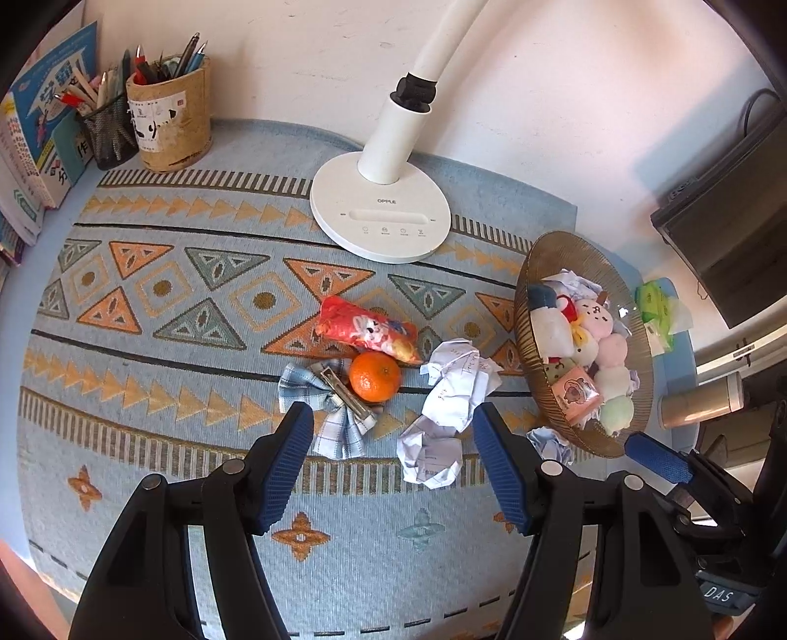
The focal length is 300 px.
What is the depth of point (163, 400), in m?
0.183
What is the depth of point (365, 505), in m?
0.210
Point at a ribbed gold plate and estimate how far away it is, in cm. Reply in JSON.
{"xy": [559, 249], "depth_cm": 31.5}
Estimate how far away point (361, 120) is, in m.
0.304
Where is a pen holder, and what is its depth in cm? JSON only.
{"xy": [176, 132], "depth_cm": 20.2}
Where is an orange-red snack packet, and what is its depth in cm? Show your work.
Position in the image: (343, 321)
Edges: (319, 313), (414, 343)
Apparent span = √((414 − 319)² + (343 − 313)²) = 100 px
Actual span ≈ 7.8 cm
Depth = focal length × actual span ÷ apparent span = 300 × 7.8 ÷ 100 = 23.4 cm
